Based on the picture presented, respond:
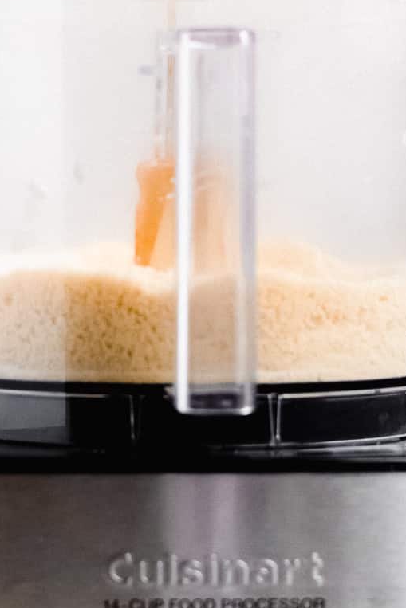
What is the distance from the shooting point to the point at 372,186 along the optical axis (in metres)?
0.56

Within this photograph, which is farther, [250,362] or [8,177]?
[8,177]

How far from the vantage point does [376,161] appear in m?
0.56

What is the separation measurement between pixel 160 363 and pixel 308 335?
6 centimetres

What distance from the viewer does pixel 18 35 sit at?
532 millimetres

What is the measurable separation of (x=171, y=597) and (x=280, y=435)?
0.24 ft

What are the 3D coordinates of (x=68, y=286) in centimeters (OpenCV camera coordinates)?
(-5, -1, 52)

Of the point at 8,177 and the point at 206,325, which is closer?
the point at 206,325

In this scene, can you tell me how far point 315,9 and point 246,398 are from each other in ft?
0.56

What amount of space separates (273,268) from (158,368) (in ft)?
0.20

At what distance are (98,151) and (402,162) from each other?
13cm

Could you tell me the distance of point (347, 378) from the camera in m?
0.53

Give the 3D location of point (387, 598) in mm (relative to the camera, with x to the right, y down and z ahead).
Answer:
(64, 103, 489)

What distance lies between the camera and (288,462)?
0.48 metres

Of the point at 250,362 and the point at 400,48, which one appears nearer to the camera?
the point at 250,362

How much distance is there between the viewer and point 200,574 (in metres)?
0.48

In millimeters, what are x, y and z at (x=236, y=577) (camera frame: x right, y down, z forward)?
(11, 95, 484)

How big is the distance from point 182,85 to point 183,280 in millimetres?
66

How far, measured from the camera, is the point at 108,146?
1.72 ft

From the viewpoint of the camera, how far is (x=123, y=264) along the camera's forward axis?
0.52 meters

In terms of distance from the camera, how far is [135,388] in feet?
1.67
